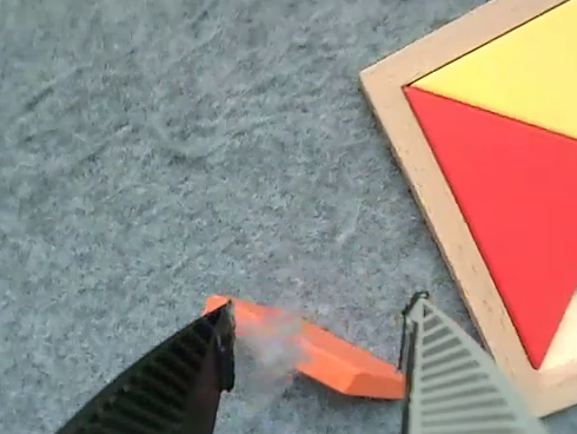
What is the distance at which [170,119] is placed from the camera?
172 mm

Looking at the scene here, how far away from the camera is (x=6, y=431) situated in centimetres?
18.6

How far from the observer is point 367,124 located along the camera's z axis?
16.9cm

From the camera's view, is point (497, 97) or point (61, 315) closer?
point (497, 97)

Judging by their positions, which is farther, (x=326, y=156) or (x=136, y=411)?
(x=326, y=156)

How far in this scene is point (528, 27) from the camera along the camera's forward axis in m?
0.157

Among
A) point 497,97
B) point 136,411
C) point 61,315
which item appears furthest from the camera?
point 61,315

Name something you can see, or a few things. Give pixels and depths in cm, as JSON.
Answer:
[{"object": "tray", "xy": [439, 189], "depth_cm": 16.2}]

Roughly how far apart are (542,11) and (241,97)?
0.089 metres

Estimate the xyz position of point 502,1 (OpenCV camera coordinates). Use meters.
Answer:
(0.061, -0.061, 0.158)

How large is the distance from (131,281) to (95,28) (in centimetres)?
8.2

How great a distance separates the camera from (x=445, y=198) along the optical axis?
16.2 cm

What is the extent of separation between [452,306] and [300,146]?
71 millimetres

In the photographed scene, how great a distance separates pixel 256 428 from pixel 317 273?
2.31 inches

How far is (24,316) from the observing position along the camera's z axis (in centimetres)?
18.1

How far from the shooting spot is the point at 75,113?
174mm

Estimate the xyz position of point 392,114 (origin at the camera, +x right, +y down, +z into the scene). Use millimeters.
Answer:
(31, -30, 161)

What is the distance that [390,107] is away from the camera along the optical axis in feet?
0.527
